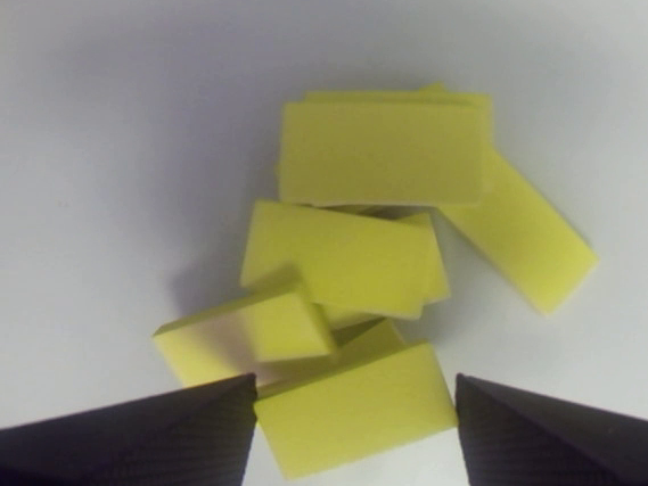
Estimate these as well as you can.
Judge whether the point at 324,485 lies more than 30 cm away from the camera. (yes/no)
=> no
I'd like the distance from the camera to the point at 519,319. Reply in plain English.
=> The camera sees the point at 519,319 at a depth of 12.8 cm.
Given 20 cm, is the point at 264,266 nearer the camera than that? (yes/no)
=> yes
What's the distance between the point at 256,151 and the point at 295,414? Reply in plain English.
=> Going straight from the point at 256,151 to the point at 295,414 covers 7.0 cm.
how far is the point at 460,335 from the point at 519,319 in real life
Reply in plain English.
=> The vector from the point at 519,319 to the point at 460,335 has a length of 1.6 cm.
